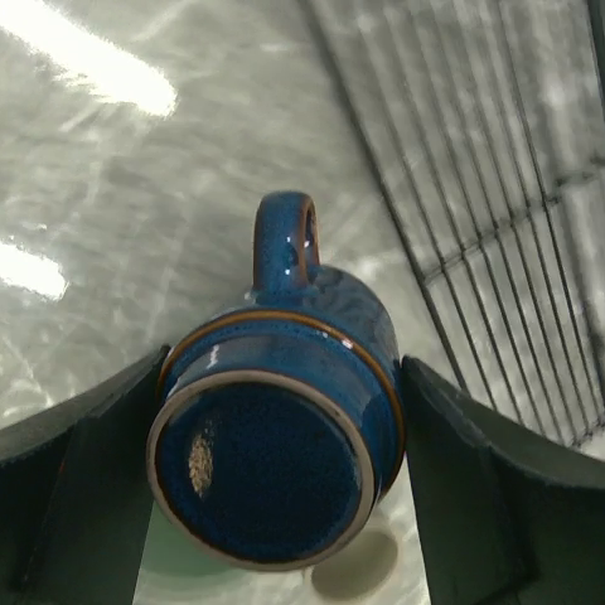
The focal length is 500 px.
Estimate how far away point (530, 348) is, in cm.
37.1
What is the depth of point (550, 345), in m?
0.38
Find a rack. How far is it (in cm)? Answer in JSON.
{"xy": [536, 189], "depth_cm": 33.0}
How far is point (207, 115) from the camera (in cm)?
24.6
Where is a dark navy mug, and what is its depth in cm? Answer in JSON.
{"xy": [279, 427], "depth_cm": 10.1}
